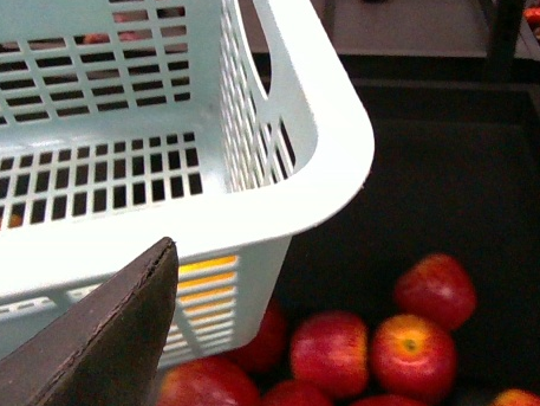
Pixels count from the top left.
Along where the gripper points, the separation between its tips and the basket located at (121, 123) is 25.9cm.
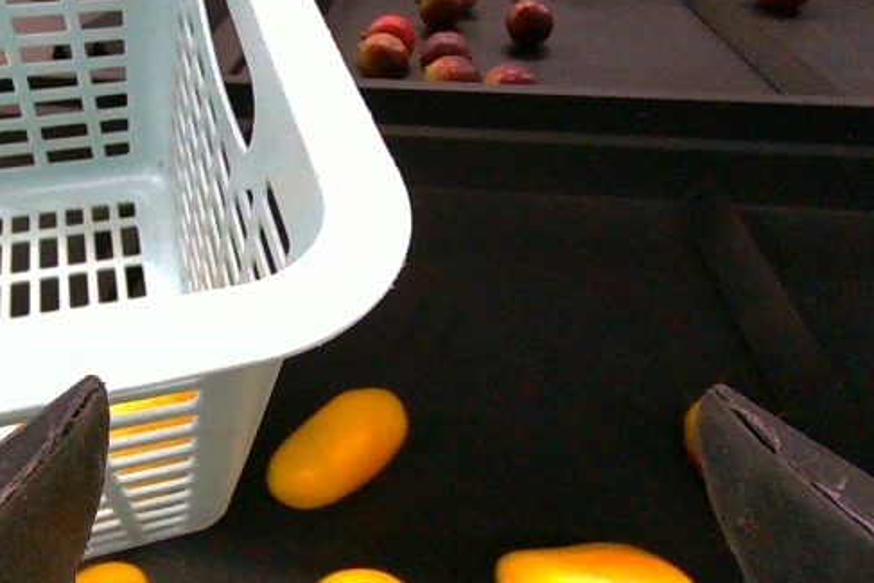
Along where the gripper points, the separation between its tips and the basket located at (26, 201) is 27.1cm.
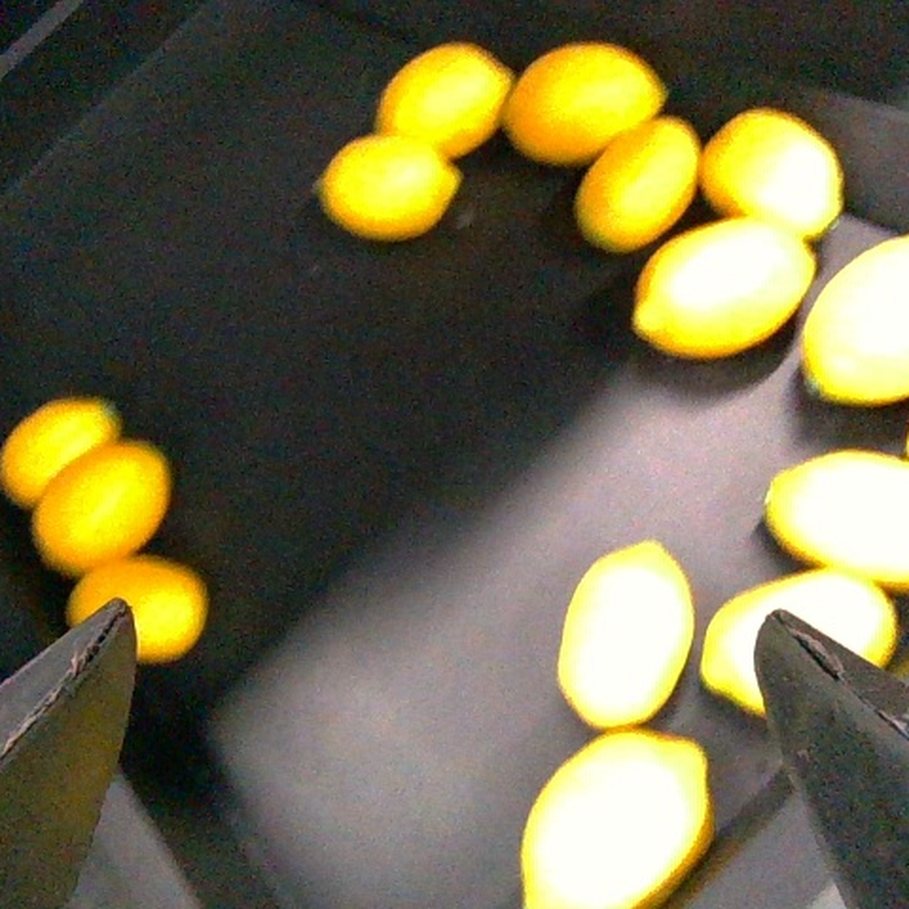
Along where the gripper points, the separation between its tips and the plump lemon located at (582, 93) is 41.3cm.
